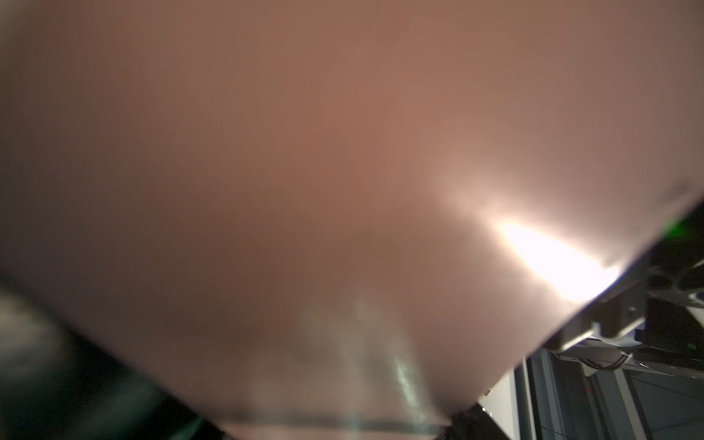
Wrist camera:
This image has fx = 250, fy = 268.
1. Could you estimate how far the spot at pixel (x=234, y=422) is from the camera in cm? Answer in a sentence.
The spot at pixel (x=234, y=422) has a depth from the camera of 6.8 cm.
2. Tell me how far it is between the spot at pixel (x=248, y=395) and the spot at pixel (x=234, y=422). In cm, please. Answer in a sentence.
The distance separating the spot at pixel (x=248, y=395) and the spot at pixel (x=234, y=422) is roughly 1.2 cm.
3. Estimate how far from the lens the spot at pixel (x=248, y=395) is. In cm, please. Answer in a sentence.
The spot at pixel (x=248, y=395) has a depth from the camera of 6.4 cm.
